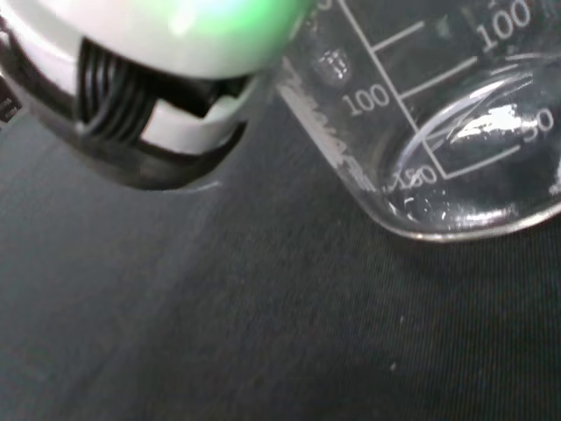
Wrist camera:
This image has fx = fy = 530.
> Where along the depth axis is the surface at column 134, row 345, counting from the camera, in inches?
Roughly 6.3in.
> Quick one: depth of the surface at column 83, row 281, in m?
Estimated at 0.212m.
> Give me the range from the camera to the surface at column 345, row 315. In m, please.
It's about 0.118m away.
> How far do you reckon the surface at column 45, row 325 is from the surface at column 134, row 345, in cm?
Somewhere around 6.5cm.
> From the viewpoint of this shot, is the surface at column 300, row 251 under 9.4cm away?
no
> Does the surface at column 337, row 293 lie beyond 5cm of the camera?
yes
